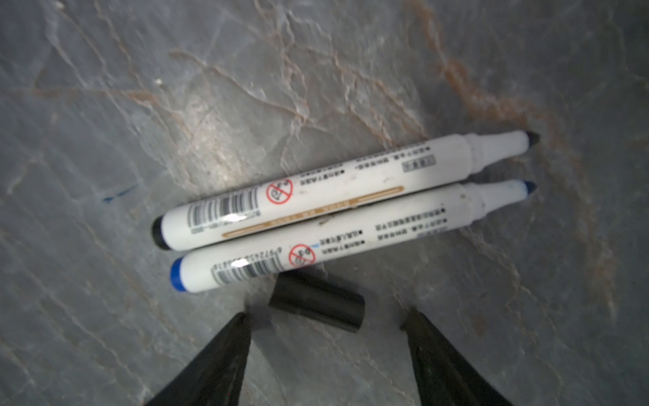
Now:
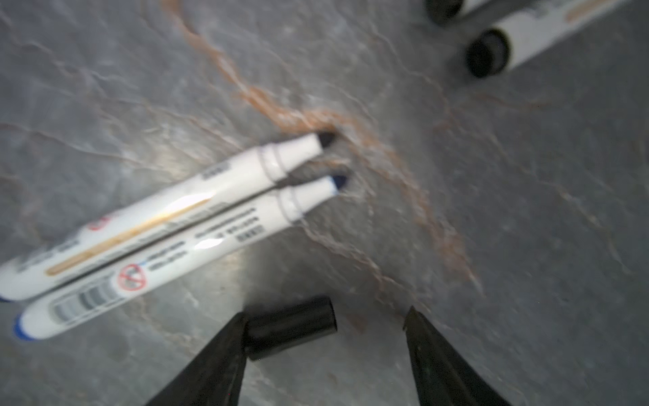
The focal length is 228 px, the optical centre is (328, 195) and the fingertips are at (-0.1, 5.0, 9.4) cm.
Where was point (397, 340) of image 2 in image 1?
[512, 349]
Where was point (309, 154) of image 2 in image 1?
[511, 153]
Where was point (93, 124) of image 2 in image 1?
[273, 69]
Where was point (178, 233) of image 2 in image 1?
[356, 210]
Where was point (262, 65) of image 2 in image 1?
[472, 37]
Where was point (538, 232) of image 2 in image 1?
out of view
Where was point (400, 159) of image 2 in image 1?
[583, 168]
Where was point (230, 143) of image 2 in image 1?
[410, 117]
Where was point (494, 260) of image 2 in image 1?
[639, 291]
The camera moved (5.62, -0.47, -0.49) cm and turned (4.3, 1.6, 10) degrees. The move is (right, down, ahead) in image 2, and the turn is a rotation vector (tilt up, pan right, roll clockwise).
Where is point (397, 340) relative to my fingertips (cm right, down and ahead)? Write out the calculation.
Same point in image 1: (512, 349)
Lens distortion: small
Corrected for the turn = (512, 349) rotated by (-4.3, -1.6, -10) degrees = (536, 335)
Disparity in x = 536 - 397 = 139 px
Pixels from centre = 536 - 328 = 208 px
Depth = (focal length * move right - pixels from centre * move ahead) / disparity = (228 * 5.62 - 208 * (-0.49)) / 139 = (1281.36 - (-101.92)) / 139 = 1383.28 / 139 = 10.0 cm
Right of the camera ≈ 3.0 cm
Down from the camera ≈ 5.9 cm
From the fingertips = (right, down, depth) - fingertips = (3.0, 5.9, 10.0) - (-0.1, 5.0, 9.4) = (3.1, 0.9, 0.6) cm
Between the fingers? maybe
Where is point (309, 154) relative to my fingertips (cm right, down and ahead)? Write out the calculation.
Same point in image 1: (511, 153)
Lens distortion: small
Corrected for the turn = (511, 153) rotated by (-4.3, -1.6, -10) degrees = (490, 142)
Disparity in x = 490 - 309 = 181 px
Pixels from centre = 490 - 328 = 162 px
Depth = (focal length * move right - pixels from centre * move ahead) / disparity = (228 * 5.62 - 162 * (-0.49)) / 181 = (1281.36 - (-79.38)) / 181 = 1360.74 / 181 = 7.5 cm
Right of the camera = (x - centre x) * depth / focal length = (309 - 328) * 7.5 / 228 = -0.6 cm
Down from the camera = (y - centre y) * depth / focal length = (154 - 195) * 7.5 / 228 = -1.3 cm
From the fingertips = (right, down, depth) - fingertips = (-0.6, -1.3, 7.5) - (-0.1, 5.0, 9.4) = (-0.5, -6.3, -1.9) cm
Between the fingers? no
